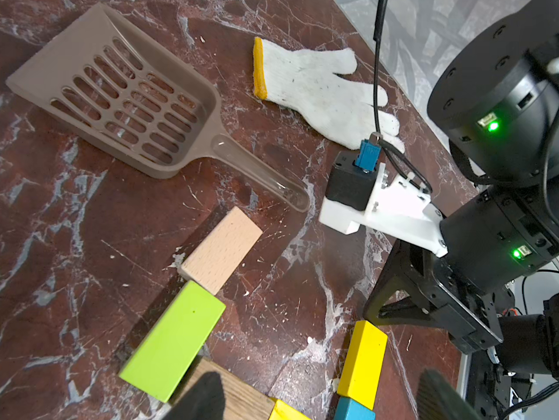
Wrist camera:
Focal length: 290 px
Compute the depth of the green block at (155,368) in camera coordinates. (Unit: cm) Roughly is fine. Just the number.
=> 17
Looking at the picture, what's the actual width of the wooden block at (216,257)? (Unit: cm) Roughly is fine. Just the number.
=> 3
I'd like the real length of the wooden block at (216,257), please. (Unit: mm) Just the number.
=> 57
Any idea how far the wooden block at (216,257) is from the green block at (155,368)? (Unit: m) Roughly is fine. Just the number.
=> 0.07
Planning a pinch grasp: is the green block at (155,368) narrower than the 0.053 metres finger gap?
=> Yes.
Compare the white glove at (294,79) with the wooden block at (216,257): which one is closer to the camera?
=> wooden block
